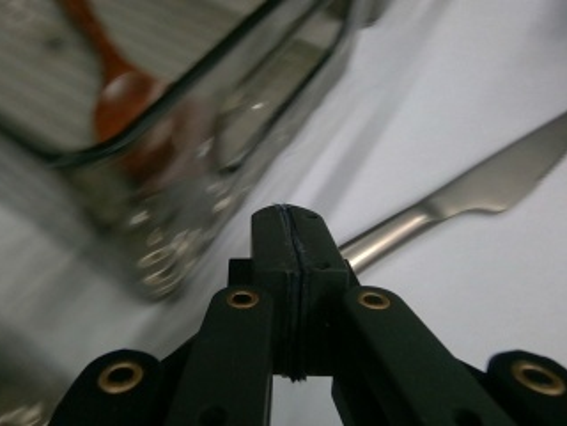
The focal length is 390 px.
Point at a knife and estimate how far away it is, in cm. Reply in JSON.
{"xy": [486, 190], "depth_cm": 15.6}
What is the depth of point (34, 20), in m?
0.203
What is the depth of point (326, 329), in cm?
7.3
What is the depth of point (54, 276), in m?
0.131
